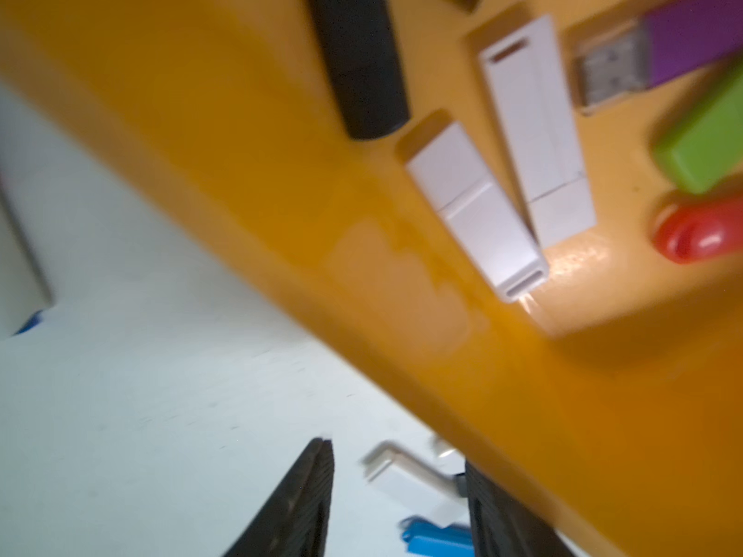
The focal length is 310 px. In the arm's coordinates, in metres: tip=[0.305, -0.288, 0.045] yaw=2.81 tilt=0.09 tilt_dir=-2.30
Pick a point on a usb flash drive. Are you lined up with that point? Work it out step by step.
Usb flash drive: at (687, 33)
Spot straight below the gripper: (401, 372)
Offset right in the image ≈ 0.069 m
Offset up in the image ≈ 0.104 m
Image right, in the arm's axes = (cos(yaw), sin(yaw)) = (cos(2.81), sin(2.81)) = (-0.946, 0.326)
Image up, in the arm's axes = (-sin(yaw), cos(yaw)) = (-0.326, -0.946)
Move = offset right × image right + offset up × image up = 0.069 × (-0.946, 0.326) + 0.104 × (-0.326, -0.946) = (-0.099, -0.076) m
New position = tip + move = (0.305, -0.288) + (-0.099, -0.076) = (0.206, -0.364) m
Length of the move = √((-0.099)² + (-0.076)²) = 0.125 m
Lined up (within 0.02 m)? 0.125 ≥ 0.02, so no
